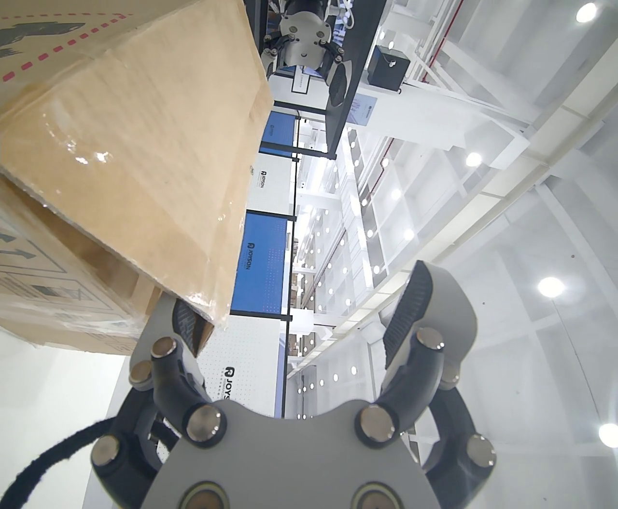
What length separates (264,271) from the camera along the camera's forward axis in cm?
265.1

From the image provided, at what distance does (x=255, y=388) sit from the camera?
2.049m

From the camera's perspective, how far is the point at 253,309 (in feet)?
7.894

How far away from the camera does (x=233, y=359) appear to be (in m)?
2.134

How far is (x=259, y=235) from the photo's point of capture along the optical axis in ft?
9.469

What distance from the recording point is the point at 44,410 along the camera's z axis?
0.229m

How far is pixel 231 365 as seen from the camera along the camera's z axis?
2110mm

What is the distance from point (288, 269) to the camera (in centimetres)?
272.4
